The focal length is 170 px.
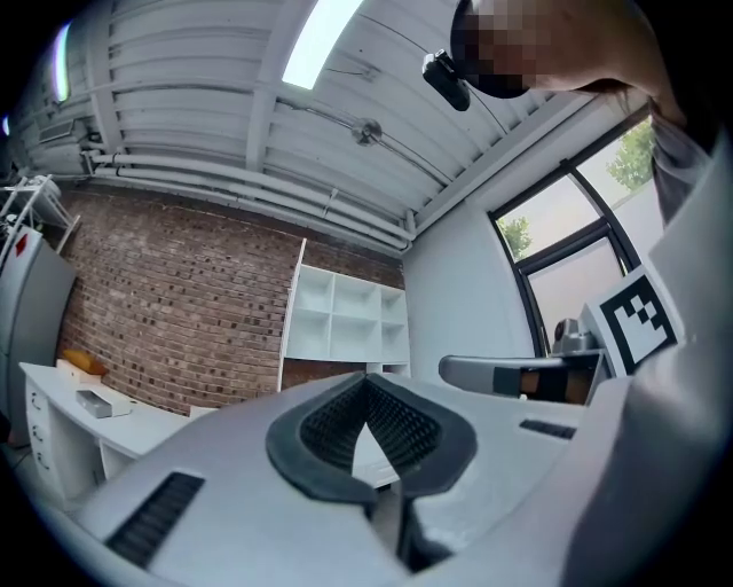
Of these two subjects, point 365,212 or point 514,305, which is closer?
point 514,305

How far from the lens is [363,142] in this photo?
92.1 centimetres

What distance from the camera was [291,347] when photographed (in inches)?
47.00

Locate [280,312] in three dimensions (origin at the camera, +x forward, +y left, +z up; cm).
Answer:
(132.0, 70.0, -16.6)

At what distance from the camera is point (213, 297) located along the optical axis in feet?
3.517

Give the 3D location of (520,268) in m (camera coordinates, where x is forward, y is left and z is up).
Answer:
(1.196, -1.336, 0.201)

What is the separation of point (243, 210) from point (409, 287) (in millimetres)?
2047

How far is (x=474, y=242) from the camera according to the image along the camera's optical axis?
1416 mm

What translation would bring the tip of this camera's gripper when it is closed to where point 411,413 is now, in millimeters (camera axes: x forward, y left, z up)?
(-43, -13, -1)

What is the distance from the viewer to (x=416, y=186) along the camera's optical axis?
5.525ft

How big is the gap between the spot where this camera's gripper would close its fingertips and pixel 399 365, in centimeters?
153.0

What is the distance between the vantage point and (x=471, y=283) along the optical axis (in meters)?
1.396

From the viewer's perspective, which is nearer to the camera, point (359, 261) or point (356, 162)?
point (356, 162)

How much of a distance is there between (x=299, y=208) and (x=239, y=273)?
78.1 cm

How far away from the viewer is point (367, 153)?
1.360 meters

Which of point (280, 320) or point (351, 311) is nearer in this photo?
point (280, 320)

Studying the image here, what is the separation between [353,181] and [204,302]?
1763 millimetres

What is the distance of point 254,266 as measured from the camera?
1.326 meters

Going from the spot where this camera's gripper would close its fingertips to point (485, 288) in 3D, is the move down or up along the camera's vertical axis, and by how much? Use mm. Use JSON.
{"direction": "up", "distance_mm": 85}

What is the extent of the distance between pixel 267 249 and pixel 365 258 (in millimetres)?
1074

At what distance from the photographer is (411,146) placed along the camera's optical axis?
1272 millimetres

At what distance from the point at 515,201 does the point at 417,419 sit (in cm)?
216.1

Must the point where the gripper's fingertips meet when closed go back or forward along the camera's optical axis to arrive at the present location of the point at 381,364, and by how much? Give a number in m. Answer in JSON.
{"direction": "forward", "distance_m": 1.155}

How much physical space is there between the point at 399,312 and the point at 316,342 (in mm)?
794

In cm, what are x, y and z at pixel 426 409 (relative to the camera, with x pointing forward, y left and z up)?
(6.3, -2.6, -5.0)
